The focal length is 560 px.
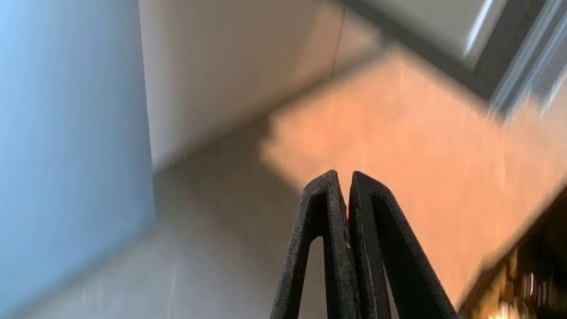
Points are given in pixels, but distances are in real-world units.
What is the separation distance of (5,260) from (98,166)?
0.743ft

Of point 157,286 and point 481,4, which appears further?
point 157,286

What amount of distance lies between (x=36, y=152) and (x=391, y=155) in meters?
0.907

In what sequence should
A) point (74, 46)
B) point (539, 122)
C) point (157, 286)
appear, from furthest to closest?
point (539, 122) → point (157, 286) → point (74, 46)

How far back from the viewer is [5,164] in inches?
33.02

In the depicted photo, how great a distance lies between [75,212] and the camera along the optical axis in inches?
40.12

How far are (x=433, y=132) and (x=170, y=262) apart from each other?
31.92 inches

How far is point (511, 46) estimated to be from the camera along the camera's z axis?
0.379 m

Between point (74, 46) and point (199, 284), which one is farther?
point (199, 284)

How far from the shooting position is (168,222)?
4.145 feet

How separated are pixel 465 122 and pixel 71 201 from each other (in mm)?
1101

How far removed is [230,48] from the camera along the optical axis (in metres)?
1.202

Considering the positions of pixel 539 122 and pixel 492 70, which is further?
pixel 539 122

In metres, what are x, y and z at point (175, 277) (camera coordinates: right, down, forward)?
(-0.233, 0.254, 1.180)

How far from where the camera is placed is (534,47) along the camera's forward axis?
374 millimetres

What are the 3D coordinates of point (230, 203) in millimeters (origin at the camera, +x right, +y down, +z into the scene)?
(-127, 106, 1319)

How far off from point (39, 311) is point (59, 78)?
526 mm

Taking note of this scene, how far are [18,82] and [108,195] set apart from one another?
13.10 inches

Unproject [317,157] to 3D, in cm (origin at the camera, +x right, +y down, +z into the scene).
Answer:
(8.6, -0.2, 144.5)

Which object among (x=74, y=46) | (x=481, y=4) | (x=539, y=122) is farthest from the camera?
(x=539, y=122)

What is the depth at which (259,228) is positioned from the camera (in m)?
1.282

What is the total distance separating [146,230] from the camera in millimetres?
1224

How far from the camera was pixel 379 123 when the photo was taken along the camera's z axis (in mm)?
1554
